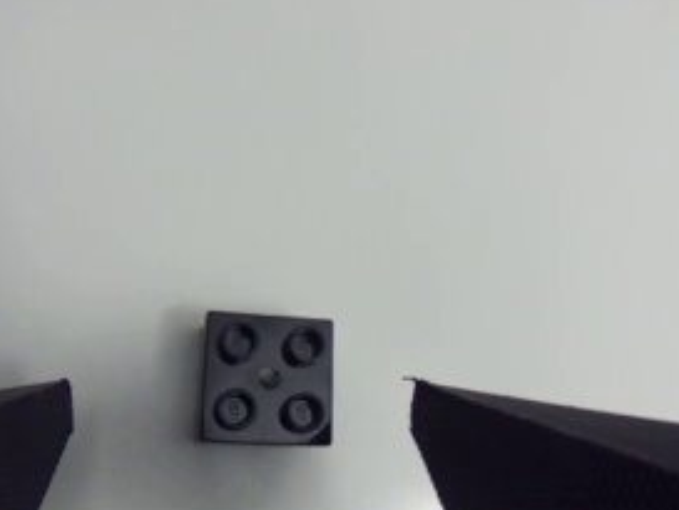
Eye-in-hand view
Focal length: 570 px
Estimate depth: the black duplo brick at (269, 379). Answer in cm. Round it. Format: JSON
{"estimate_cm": 13}

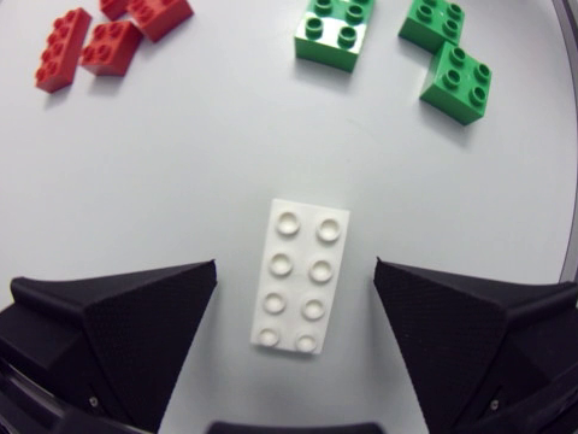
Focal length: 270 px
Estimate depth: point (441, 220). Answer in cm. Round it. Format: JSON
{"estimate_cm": 12}

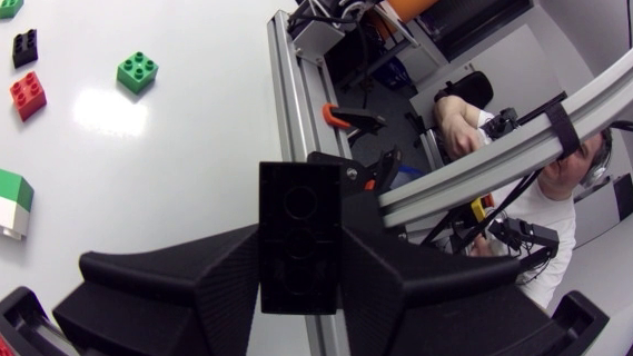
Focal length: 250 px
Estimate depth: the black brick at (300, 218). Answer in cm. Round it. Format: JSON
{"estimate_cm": 10}

